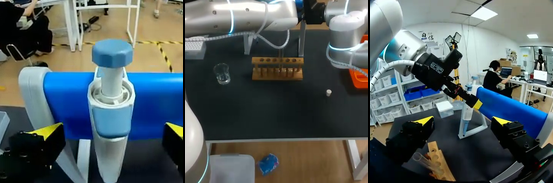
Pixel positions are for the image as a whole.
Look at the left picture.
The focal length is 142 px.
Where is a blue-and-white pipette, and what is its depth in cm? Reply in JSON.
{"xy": [112, 107], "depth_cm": 6.5}
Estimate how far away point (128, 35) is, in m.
2.126
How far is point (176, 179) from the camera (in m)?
0.235
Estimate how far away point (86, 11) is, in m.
2.851
